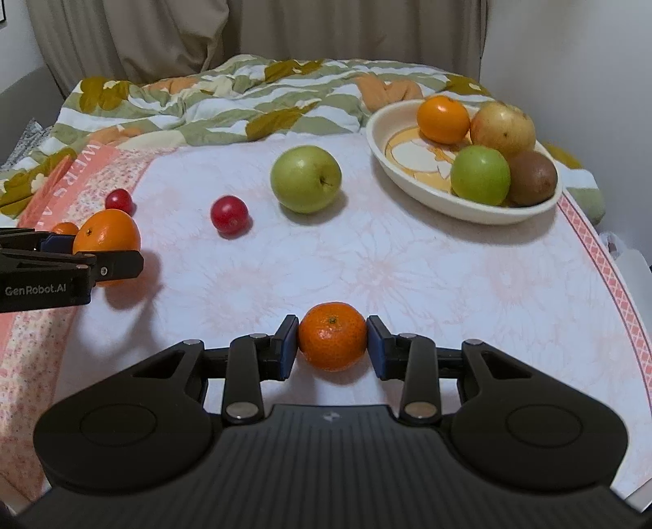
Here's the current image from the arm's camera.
Determine whether the spot at pixel (351, 193) is positioned at a distance of less than 25 inches from the camera. True or false?
=> True
camera to the bed located at (408, 261) distance pls
(in inches)
=> 8.3 inches
Depth reading at the spot at pixel (314, 103)? (in inches)
=> 30.5 inches
From this vantage point, how far off is the small mandarin located at (332, 336)? (in inches)
=> 4.9 inches
